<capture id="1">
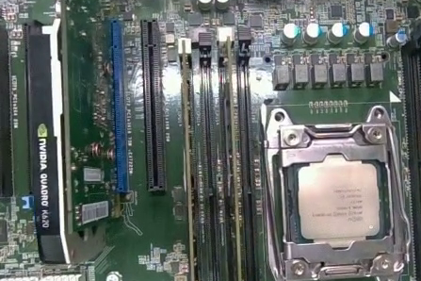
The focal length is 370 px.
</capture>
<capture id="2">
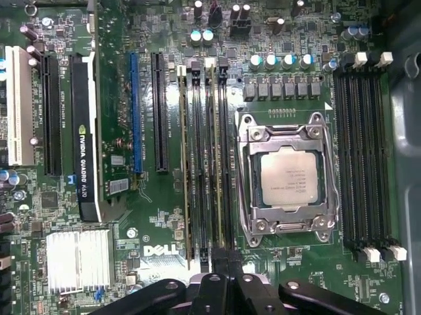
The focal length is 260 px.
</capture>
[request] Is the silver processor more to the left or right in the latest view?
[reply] right
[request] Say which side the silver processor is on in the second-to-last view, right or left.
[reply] right
